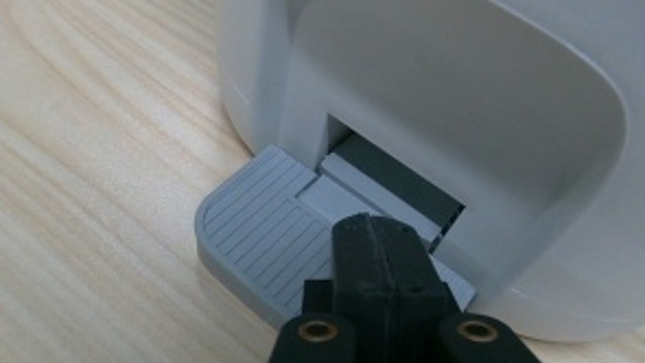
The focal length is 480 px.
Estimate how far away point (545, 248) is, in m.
0.096
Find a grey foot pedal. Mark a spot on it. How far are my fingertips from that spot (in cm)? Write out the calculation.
Where the fingertips would meet: at (364, 252), depth ≈ 11.2 cm
Grey foot pedal: at (267, 215), depth ≈ 12.1 cm
Forward = object depth − fingertip depth = 12.1 − 11.2 = 0.9 cm
Right of the fingertips ≈ -2.4 cm
Down from the fingertips ≈ -0.9 cm
Straight-line distance = √(forward² + right² + down²) = √(0.9² + (-2.4)² + (-0.9)²) = 2.7 cm
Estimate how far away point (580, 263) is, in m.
0.095
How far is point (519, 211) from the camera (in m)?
0.098
